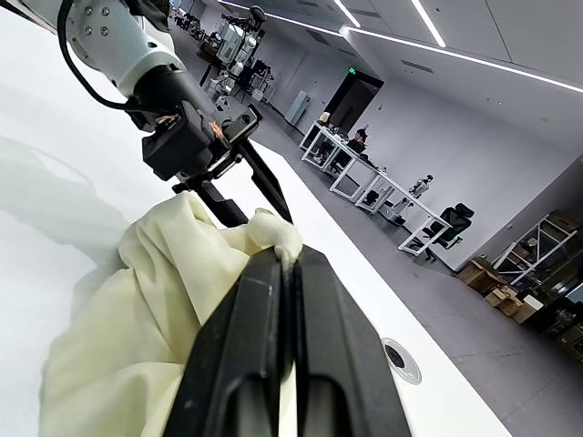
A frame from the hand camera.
Question: Along the viewing direction, how far away is the point at (483, 417) in mm?
Answer: 346

Question: I'm trying to tell which is farther from the camera, the point at (213, 165) or the point at (156, 270).
Answer: point at (213, 165)

Question: Can you see whether the point at (189, 117) or the point at (201, 180) is farther from the camera?
Answer: point at (201, 180)

Question: Measure the point at (213, 165) to the point at (156, 270), straight line. I need it in mm.
Answer: 88

Question: How much is the distance from the point at (483, 417) to the point at (189, 117) in mm?
Answer: 463

Question: Please tell me the depth of the point at (207, 138) as seen from the camera. I need it in mm.
Answer: 170

Question: How far back from the lens is the point at (157, 167) in mm?
Answer: 168

Question: Between the point at (207, 138) and the point at (157, 167), what's the distance in mm?
Answer: 35

